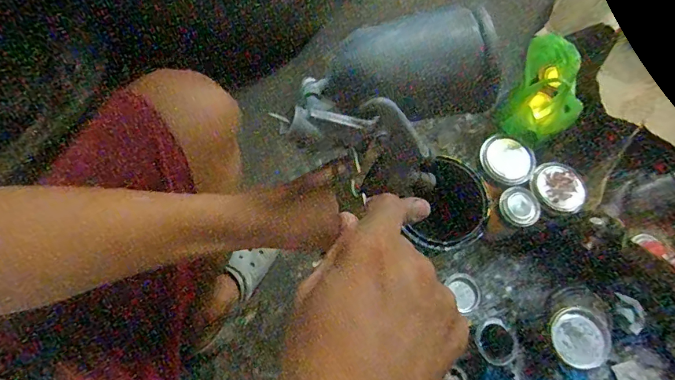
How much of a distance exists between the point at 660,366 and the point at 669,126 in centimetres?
44.5

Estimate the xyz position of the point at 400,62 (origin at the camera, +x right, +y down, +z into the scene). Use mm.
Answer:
(46, -93, 315)

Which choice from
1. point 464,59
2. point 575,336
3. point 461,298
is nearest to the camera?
point 464,59

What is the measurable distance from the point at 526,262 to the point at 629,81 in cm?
39.3

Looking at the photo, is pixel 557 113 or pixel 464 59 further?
pixel 557 113

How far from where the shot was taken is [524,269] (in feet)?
2.76

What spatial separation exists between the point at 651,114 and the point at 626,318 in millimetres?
381

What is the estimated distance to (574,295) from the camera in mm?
807

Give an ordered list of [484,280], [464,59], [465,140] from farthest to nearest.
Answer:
[465,140] → [484,280] → [464,59]

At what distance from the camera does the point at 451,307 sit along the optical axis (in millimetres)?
222

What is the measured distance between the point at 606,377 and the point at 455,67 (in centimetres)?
76.5

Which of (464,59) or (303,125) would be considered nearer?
(303,125)

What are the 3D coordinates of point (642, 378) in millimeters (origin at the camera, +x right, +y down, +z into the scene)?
(557, 345, 790)

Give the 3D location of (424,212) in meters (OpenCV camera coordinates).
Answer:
(0.068, 0.018, 0.335)

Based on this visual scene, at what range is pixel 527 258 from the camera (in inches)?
32.89

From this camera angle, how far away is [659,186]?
869 mm

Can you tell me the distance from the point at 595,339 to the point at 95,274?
0.72 m

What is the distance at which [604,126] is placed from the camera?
84.2cm

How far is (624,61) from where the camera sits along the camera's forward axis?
826mm

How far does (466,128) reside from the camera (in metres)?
0.98

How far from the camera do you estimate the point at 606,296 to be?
789 mm

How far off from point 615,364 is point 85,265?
2.910 ft

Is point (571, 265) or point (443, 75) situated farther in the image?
point (571, 265)
